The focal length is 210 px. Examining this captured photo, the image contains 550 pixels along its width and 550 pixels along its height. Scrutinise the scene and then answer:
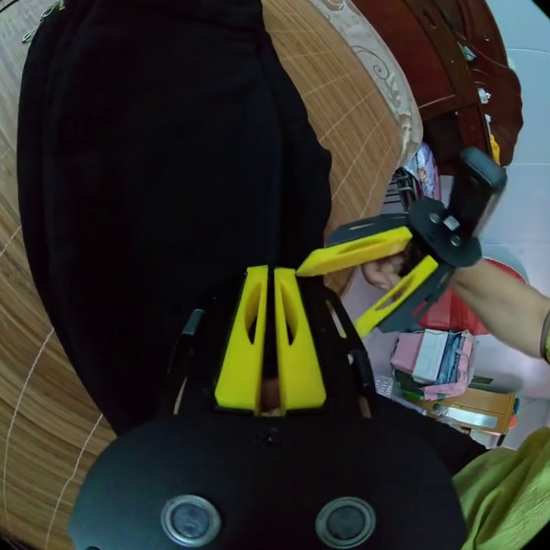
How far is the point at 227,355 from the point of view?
0.241ft

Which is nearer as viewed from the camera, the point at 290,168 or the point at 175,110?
the point at 175,110

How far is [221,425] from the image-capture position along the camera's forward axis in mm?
48

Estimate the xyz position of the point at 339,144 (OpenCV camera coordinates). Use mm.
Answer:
(108, -217, 308)

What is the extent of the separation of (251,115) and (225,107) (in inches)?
1.18

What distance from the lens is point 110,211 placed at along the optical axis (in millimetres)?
122

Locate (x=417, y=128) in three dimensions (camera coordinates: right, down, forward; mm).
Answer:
(530, -535, 567)

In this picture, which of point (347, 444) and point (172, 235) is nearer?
point (347, 444)

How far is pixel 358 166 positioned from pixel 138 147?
350 mm

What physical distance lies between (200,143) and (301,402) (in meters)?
0.196

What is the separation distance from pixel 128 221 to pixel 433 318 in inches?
113.73

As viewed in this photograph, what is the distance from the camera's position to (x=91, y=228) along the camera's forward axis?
0.373 ft

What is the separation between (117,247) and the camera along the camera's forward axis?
12.7cm

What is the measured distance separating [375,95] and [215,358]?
27.45 inches

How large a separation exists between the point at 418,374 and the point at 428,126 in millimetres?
2280

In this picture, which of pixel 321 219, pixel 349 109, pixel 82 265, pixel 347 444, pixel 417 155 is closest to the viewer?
pixel 347 444

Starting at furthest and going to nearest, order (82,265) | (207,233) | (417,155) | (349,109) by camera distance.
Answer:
(417,155), (349,109), (207,233), (82,265)

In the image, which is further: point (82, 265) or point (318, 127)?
point (318, 127)

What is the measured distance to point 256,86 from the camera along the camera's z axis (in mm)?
181

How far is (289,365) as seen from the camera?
72 millimetres

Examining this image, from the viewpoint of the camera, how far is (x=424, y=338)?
7.004ft

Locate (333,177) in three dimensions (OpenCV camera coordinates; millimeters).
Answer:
(87, -145, 292)

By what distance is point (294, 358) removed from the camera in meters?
0.075
